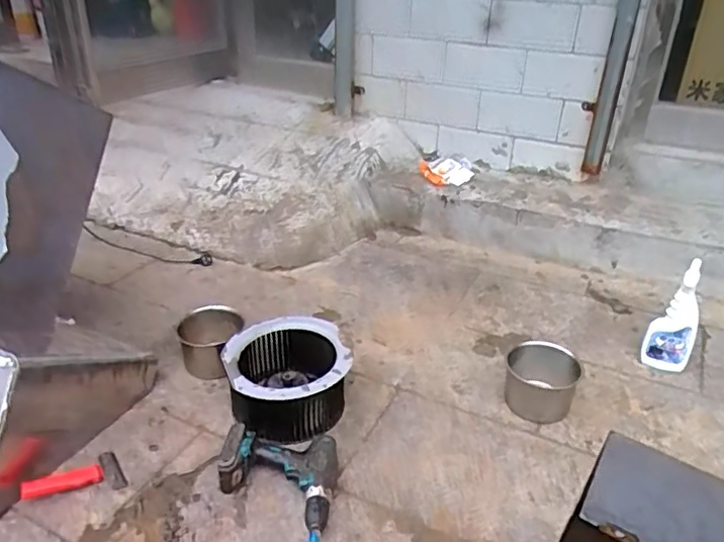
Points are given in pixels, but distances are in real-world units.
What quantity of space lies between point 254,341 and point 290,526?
0.396 meters

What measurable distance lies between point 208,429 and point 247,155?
4.770ft

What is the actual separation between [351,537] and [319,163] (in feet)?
4.870

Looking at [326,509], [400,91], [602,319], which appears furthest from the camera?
[400,91]

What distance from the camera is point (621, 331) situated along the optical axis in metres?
1.565

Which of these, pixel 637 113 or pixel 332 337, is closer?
pixel 332 337

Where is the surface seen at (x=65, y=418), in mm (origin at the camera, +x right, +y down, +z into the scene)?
(-593, 294, 1188)

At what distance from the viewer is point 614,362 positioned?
1460mm

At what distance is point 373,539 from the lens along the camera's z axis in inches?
38.77

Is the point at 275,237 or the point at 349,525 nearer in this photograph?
the point at 349,525

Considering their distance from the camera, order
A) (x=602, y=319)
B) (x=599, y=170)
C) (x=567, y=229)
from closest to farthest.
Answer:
1. (x=602, y=319)
2. (x=567, y=229)
3. (x=599, y=170)

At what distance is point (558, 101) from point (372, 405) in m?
1.403

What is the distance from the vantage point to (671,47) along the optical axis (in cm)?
206.1

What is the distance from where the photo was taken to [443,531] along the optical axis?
39.76 inches

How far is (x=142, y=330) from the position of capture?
153.0cm

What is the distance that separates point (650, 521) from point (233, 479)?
896mm

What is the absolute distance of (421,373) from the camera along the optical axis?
136.3 centimetres

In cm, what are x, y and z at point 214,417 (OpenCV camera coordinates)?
(-29.9, 29.7, 120.7)

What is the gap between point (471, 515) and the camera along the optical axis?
104.0 centimetres

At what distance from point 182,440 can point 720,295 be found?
1.522 m

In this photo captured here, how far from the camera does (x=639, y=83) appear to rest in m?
2.086

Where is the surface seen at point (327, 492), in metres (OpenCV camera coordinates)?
(-0.060, 0.379, 1.014)
